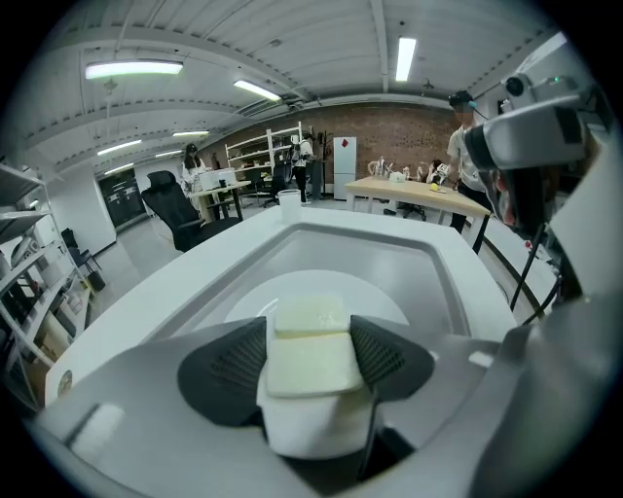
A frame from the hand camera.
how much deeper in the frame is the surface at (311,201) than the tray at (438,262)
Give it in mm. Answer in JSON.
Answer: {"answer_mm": 3141}
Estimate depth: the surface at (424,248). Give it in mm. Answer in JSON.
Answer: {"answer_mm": 184}
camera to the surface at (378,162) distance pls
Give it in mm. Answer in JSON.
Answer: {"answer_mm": 1193}
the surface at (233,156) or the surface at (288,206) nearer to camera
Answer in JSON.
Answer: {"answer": "surface at (288,206)"}
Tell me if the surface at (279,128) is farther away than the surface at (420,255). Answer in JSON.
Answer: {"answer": true}
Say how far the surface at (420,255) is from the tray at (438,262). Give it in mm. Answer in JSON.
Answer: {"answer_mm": 27}
